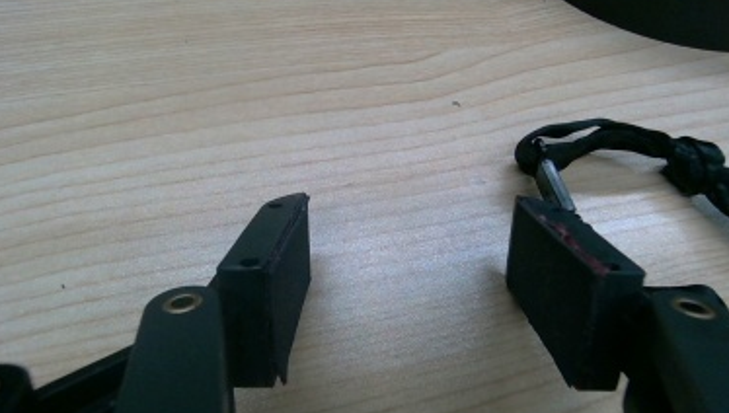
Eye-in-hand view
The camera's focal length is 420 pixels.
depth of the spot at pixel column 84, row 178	0.125 m.
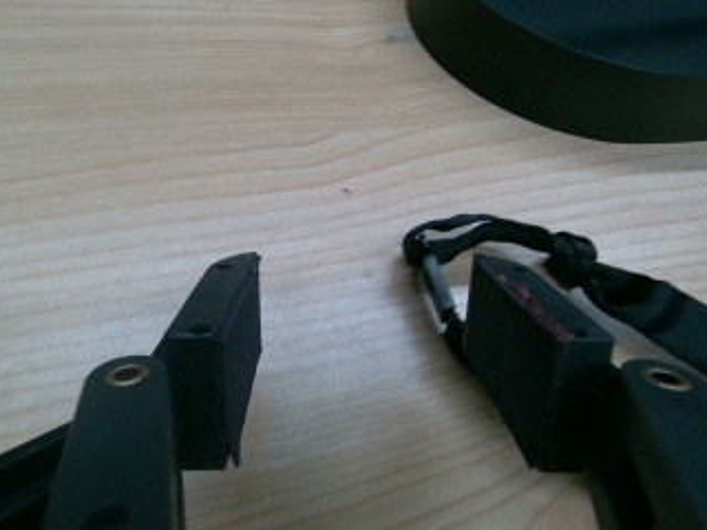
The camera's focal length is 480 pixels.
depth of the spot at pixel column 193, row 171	0.151 m.
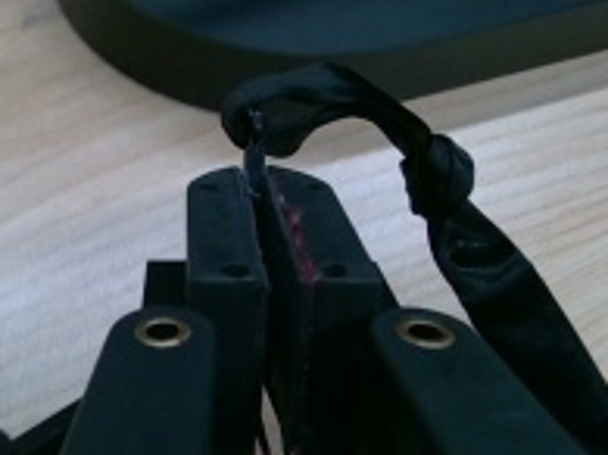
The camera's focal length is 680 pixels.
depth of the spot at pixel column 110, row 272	0.171 m.
